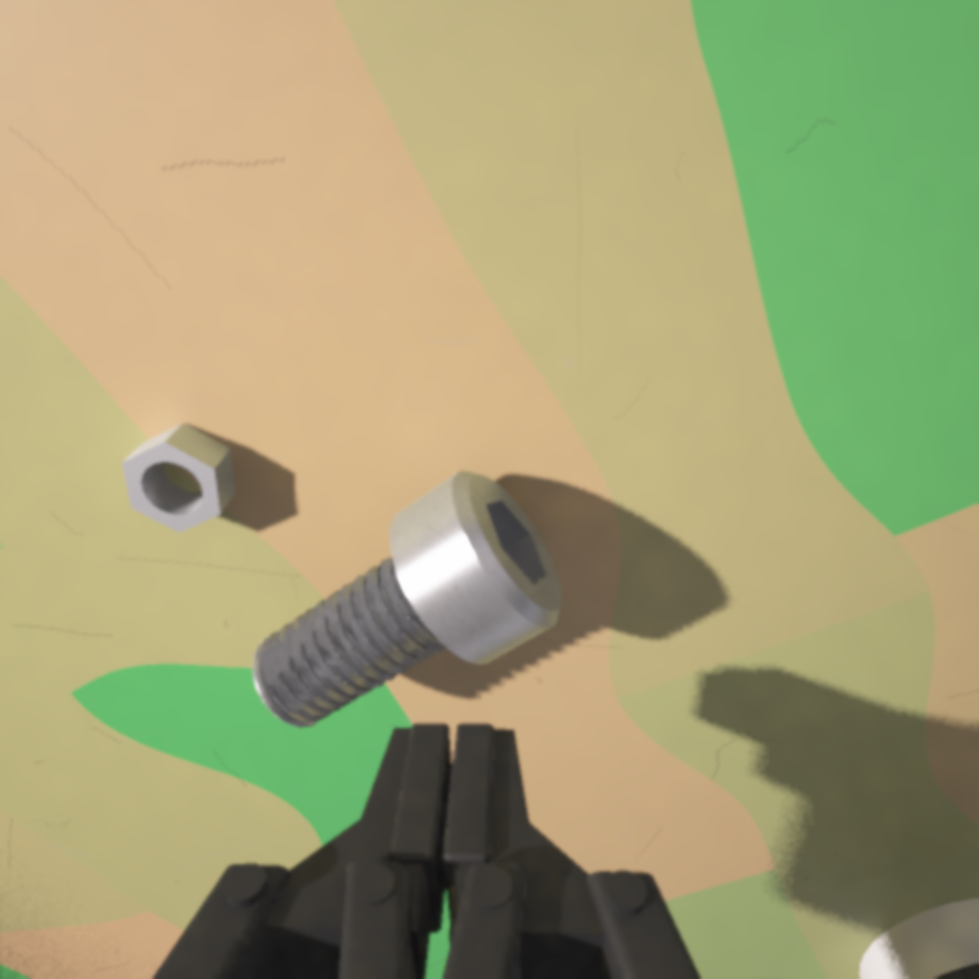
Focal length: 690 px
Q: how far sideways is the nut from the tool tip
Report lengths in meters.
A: 0.056 m to the left
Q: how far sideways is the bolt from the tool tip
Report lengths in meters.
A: 0.003 m to the left
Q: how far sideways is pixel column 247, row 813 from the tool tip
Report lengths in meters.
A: 0.059 m to the left
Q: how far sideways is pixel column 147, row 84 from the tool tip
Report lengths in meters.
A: 0.046 m to the left
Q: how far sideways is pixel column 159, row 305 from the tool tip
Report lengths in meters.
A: 0.052 m to the left
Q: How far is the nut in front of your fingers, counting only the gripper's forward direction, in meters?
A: 0.037 m
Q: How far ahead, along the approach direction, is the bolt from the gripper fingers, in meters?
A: 0.013 m
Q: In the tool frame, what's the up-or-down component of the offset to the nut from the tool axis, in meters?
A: 0.024 m up
